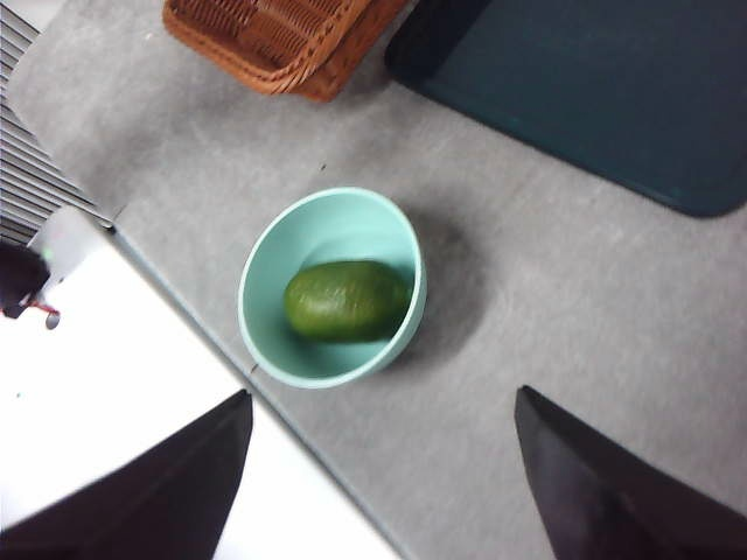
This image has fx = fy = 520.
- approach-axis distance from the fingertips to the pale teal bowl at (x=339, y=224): 24 cm.
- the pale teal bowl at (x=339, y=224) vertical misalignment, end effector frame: 2 cm down.
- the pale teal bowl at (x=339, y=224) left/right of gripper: Left.
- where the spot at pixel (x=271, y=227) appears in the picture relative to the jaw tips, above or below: Above.
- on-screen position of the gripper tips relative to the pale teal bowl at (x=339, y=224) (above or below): Below.
